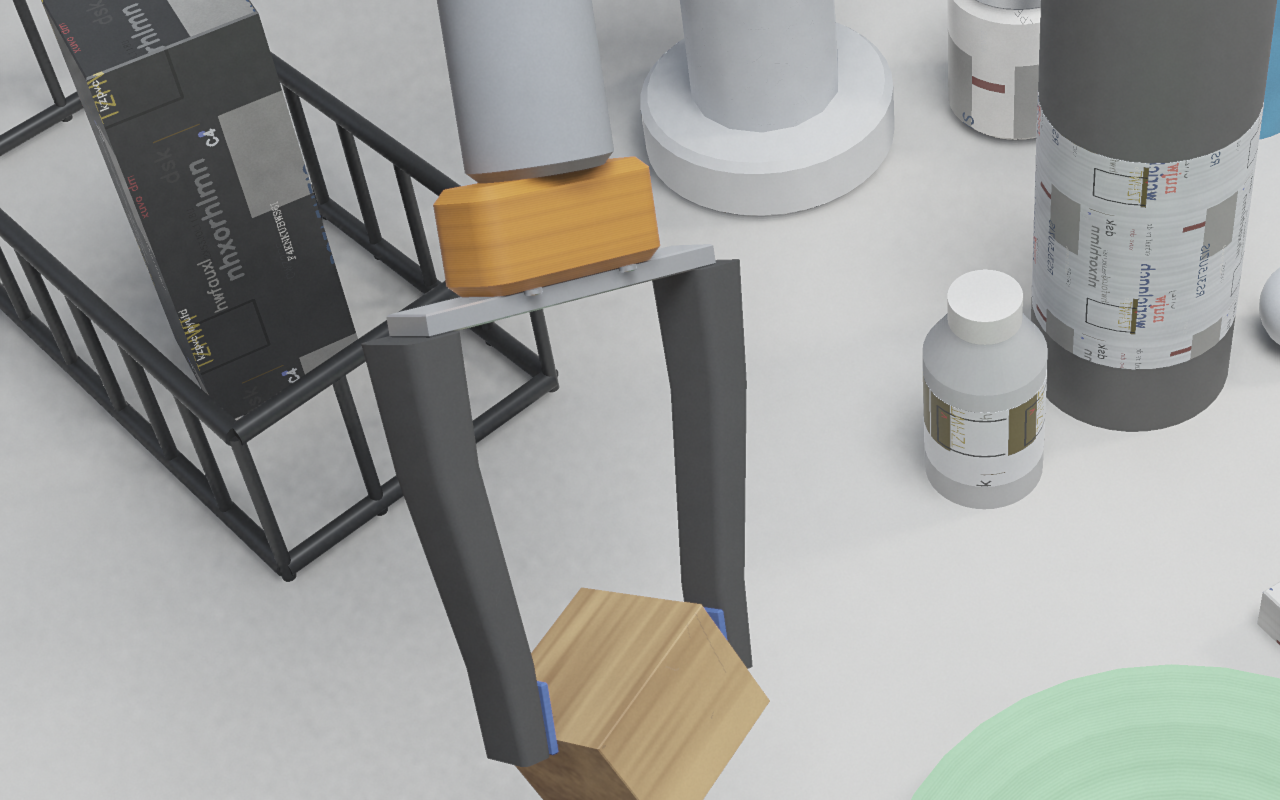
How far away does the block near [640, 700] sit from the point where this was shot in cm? About 55.0 cm.
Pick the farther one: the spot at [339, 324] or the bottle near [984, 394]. The spot at [339, 324].
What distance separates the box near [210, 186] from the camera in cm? About 88.9 cm.
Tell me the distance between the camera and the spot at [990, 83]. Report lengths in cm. About 102.3 cm.
